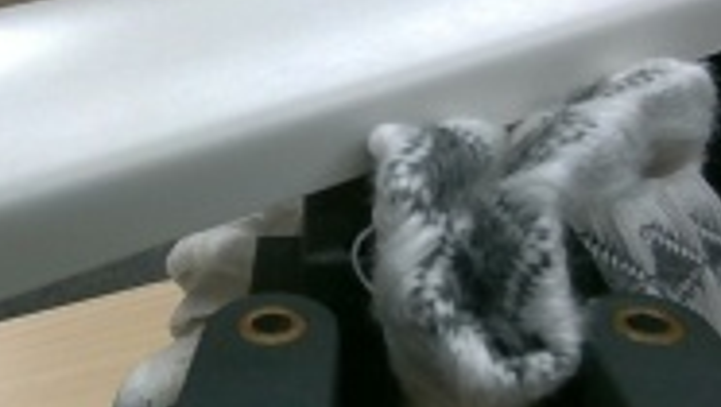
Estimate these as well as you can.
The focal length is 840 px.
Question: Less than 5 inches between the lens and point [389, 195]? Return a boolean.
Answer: true

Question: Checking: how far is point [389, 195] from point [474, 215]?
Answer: 0.4 inches

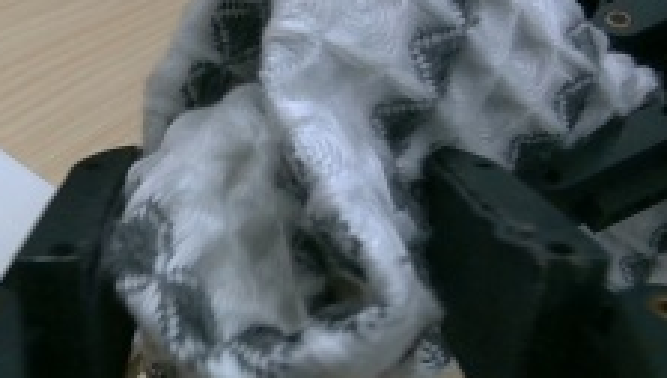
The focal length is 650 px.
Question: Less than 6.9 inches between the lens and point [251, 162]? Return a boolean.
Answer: true

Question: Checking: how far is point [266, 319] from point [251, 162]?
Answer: 0.9 inches

